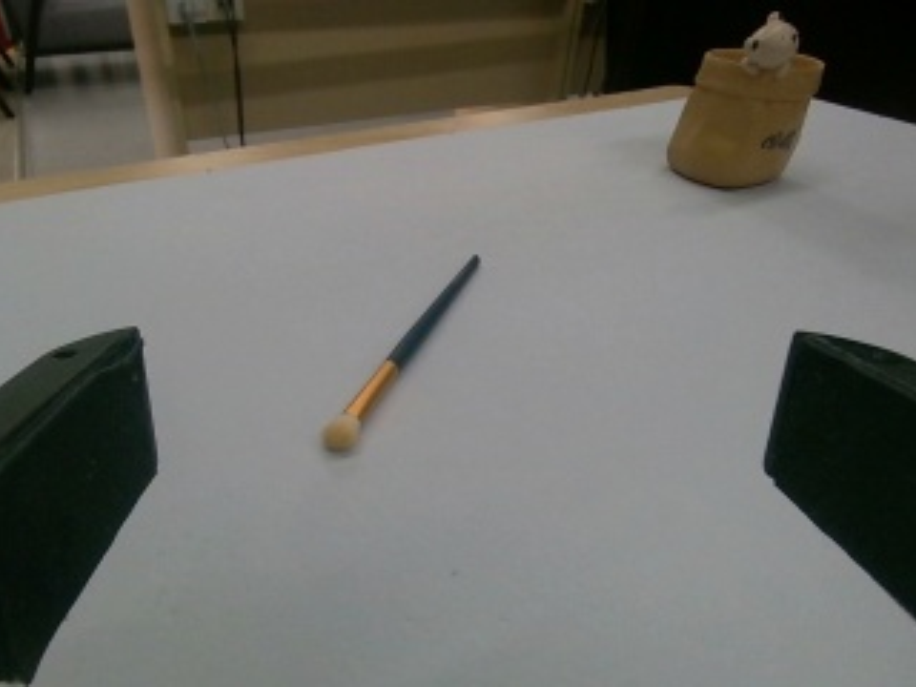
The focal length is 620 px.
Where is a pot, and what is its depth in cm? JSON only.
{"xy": [742, 121], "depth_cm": 40.0}
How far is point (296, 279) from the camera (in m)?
0.314
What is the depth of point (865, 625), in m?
0.169
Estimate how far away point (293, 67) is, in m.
1.576
